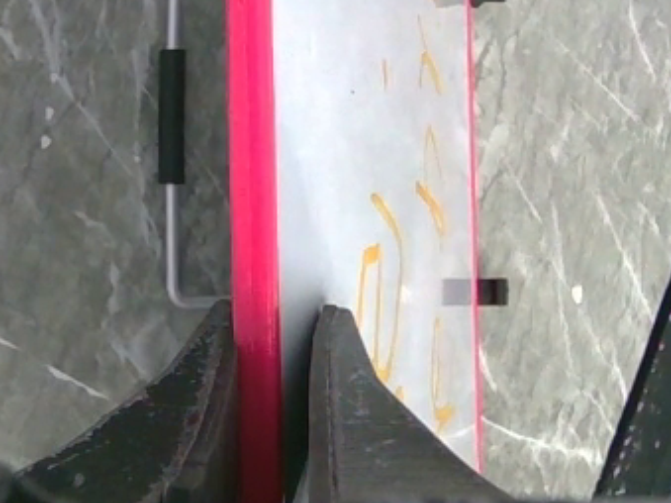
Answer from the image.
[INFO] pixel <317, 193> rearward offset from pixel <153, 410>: 6.9 cm
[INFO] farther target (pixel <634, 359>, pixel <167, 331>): Pixel <634, 359>
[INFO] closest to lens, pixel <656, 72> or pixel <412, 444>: Pixel <412, 444>
